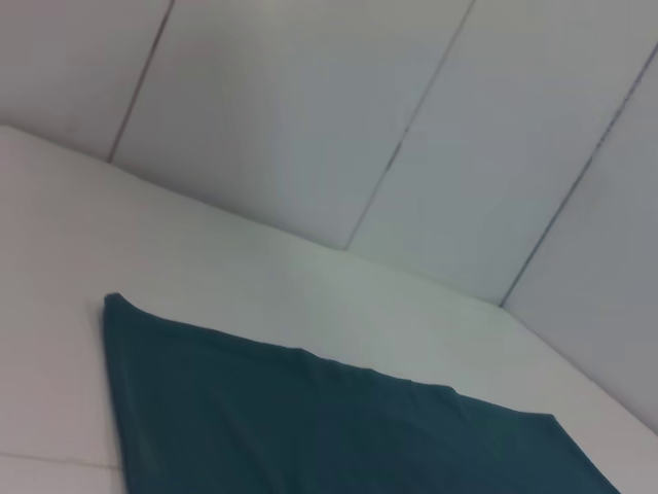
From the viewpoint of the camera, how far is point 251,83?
0.877 meters

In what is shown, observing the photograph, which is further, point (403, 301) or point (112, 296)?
point (403, 301)

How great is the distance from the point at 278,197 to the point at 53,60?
352 mm

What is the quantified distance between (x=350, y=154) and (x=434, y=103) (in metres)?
0.158

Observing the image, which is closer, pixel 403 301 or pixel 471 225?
pixel 403 301

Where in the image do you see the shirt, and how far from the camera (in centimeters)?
(338, 433), 48.6 centimeters

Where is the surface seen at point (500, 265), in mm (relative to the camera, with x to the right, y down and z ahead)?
(336, 26, 1188)

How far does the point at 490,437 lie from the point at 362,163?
0.500 meters

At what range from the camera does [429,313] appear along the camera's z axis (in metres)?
0.942

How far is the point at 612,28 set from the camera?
3.445 ft

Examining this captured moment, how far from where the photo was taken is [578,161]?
3.760 ft

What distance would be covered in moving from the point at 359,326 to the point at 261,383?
0.850 feet

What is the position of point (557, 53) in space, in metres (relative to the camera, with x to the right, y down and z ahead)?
(0.384, -0.324, 1.032)

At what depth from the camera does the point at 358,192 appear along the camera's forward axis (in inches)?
39.66

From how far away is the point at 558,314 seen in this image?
1132 mm

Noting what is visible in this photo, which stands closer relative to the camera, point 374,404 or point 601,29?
point 374,404

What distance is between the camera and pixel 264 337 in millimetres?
588

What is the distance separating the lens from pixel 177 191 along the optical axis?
89.8 cm
